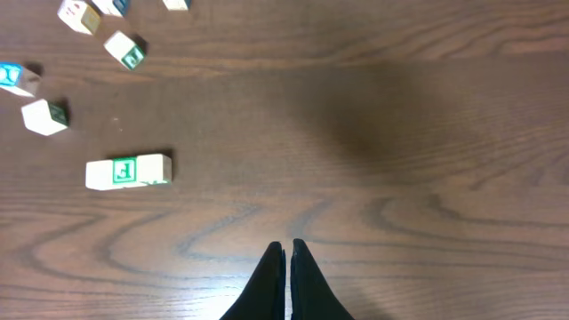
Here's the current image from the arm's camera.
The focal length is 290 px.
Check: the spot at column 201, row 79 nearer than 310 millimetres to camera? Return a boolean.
false

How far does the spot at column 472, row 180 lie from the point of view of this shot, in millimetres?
approximately 352 millimetres

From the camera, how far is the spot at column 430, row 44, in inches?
approximately 15.4 inches

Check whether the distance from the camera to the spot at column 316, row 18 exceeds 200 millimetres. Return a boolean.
true

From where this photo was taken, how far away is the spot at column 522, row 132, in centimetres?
approximately 36.3 centimetres

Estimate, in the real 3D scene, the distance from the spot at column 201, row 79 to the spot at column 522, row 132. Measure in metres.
approximately 0.422 metres

